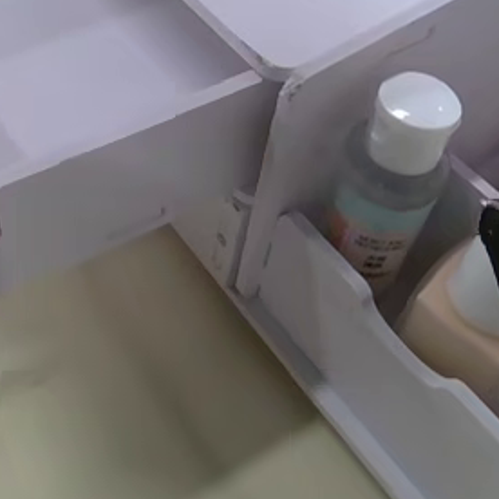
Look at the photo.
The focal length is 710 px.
<question>how long the white cap at (418, 105) in real life</question>
<answer>about 3.0 centimetres</answer>
<question>Tell me the width of the white cap at (418, 105) in the real world.</question>
<answer>about 2.1 centimetres</answer>
<question>nearer the camera? the drawer at (64, 100) or the tan bottle at (454, 326)</question>
<answer>the tan bottle</answer>
